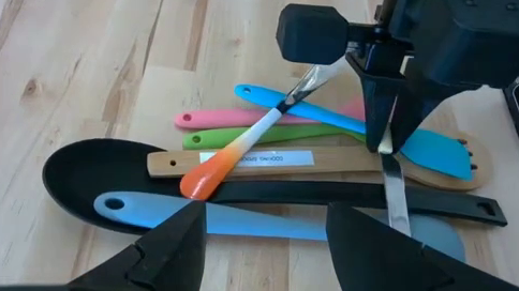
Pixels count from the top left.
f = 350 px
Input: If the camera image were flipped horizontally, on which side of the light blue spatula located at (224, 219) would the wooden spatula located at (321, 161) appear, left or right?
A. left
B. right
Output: A. left
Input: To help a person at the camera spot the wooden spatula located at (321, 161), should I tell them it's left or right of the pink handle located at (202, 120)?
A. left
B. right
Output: B. right
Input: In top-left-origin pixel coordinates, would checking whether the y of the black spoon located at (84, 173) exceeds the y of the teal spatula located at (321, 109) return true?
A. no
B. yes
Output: B. yes
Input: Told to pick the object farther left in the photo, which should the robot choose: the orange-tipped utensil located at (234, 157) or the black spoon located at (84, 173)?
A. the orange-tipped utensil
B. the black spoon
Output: B. the black spoon
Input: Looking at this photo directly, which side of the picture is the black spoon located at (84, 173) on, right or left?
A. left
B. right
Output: A. left
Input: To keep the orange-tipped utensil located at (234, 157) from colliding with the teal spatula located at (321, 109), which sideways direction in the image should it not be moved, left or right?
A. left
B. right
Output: B. right
